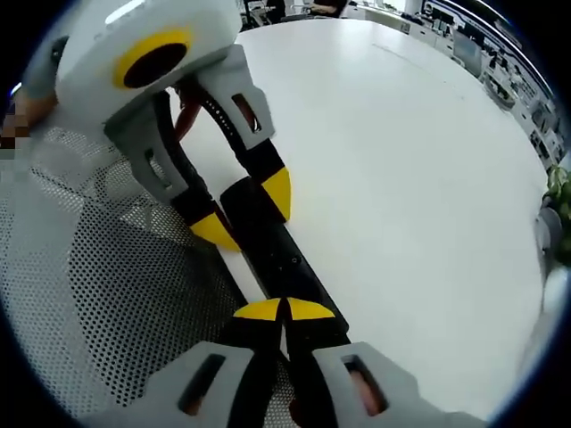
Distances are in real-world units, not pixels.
**What distance separates the spot at (425, 147) from the spot at (275, 98)?**
21.7 cm

**Give the depth of the spot at (320, 196) relative to the camera.**
17.0 cm

**How long would a straight line from the spot at (335, 300) to the spot at (289, 144) be?**
16.1 cm

**Estimate the camera's range to the spot at (433, 300).**
12.0 cm

**What's the depth of the spot at (289, 144) in this frame?**
19.6 cm

**Of the spot at (425, 147) and the spot at (234, 256), which lies nearer to the camera?**
the spot at (234, 256)

